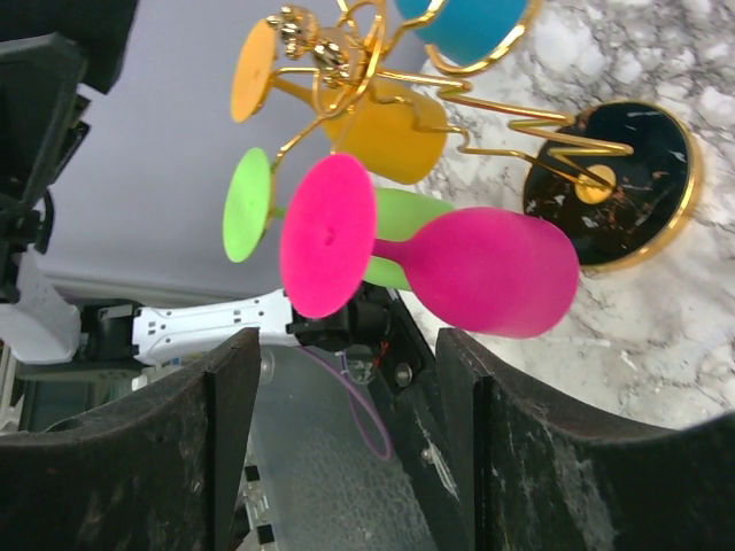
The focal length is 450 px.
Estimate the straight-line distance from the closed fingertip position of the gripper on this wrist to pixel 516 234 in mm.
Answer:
146

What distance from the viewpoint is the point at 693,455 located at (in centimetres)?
3.8

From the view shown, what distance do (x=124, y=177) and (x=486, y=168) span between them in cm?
51.0

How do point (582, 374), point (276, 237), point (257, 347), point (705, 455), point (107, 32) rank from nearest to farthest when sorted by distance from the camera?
point (705, 455), point (257, 347), point (107, 32), point (582, 374), point (276, 237)

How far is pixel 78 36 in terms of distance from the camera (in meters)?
0.230

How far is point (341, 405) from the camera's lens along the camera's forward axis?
0.694m

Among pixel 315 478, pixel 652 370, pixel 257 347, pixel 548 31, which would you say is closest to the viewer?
pixel 257 347

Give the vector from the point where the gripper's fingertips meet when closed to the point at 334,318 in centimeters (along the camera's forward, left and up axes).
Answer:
(39.6, 3.5, -3.1)

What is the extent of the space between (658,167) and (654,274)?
0.089m

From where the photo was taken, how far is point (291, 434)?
0.801 meters

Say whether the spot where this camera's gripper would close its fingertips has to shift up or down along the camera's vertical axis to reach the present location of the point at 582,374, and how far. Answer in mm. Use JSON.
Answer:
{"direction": "down", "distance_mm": 71}

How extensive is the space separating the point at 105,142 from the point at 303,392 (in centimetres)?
49.0

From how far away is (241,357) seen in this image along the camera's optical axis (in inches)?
4.69

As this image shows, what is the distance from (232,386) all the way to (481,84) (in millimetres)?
552

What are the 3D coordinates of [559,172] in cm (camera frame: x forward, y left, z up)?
(43.1, -18.2, 10.0)

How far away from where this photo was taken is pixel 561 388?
16.77 inches

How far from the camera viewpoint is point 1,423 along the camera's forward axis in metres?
1.668

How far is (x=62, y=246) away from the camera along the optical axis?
690 mm

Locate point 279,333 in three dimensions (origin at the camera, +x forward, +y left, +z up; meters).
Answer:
(0.535, 0.106, -0.066)

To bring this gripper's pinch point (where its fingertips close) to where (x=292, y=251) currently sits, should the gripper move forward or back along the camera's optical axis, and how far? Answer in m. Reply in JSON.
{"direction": "forward", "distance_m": 0.080}

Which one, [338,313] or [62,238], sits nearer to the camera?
[338,313]

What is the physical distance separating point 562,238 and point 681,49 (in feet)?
0.807

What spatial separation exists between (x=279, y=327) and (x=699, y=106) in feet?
1.507

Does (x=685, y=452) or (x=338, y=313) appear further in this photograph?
(x=338, y=313)

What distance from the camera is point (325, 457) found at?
2.330 ft

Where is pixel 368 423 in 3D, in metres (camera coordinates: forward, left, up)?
(0.637, 0.002, -0.205)

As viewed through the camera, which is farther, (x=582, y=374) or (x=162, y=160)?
(x=162, y=160)
